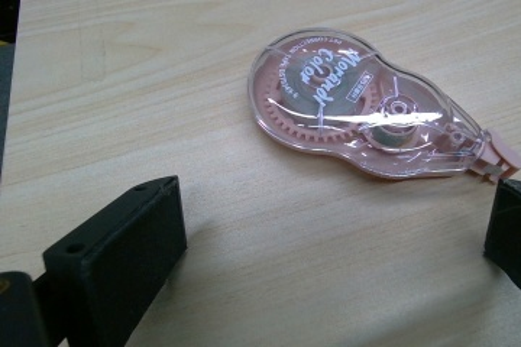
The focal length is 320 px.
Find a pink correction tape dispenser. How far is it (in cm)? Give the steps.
Pixel: (350, 109)
Edge pixels: (252, 68), (518, 155)
Apparent span = √((518 − 252)² + (155 − 68)²) = 280 px
True span ≈ 9.4 cm
Depth = focal length × true span ÷ apparent span = 320 × 9.4 ÷ 280 = 10.7 cm
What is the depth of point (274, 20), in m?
0.144
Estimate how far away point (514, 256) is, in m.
0.078
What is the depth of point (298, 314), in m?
0.092
